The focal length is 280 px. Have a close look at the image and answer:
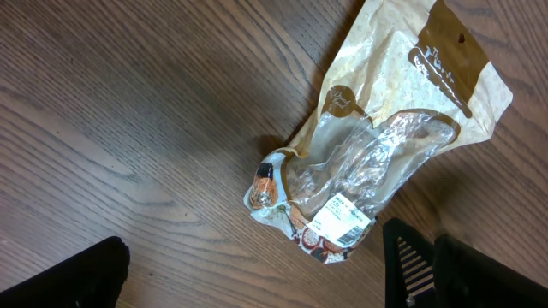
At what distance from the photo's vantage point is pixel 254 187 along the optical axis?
0.212m

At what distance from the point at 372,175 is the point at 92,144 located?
22.0cm

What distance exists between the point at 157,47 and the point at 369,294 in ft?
1.040

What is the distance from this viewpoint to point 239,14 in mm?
191

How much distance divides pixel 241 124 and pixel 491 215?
0.883ft

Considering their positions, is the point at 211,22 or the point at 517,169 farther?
the point at 517,169

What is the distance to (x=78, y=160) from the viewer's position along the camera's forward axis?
0.217m

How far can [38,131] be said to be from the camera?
0.206 meters

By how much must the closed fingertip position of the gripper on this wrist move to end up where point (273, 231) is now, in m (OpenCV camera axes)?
(0.000, 0.038, 0.166)

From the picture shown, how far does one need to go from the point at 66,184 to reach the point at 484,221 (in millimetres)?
392

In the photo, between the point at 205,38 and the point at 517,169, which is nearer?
the point at 205,38

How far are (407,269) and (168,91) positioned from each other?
222 mm

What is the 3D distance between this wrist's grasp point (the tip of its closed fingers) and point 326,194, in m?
0.131

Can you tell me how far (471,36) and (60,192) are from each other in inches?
13.71

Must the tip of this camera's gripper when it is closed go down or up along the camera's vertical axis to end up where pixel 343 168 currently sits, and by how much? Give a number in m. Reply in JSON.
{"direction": "up", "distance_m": 0.023}

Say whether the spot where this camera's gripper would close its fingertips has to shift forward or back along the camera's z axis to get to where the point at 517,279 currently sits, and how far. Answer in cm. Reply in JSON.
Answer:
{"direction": "back", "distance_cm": 3.7}

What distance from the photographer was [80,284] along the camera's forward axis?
0.243 feet

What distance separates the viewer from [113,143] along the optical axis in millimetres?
215

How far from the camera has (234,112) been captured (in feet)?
0.708

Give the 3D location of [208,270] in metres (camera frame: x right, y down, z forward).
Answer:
(-0.065, 0.113, 0.270)

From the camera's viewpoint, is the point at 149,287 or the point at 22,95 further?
the point at 149,287

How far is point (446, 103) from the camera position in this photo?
193 mm

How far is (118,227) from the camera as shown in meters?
0.243

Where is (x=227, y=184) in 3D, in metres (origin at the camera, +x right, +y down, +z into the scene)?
(-0.041, 0.025, 0.238)

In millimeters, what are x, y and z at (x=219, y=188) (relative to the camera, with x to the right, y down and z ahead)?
(-47, 29, 239)
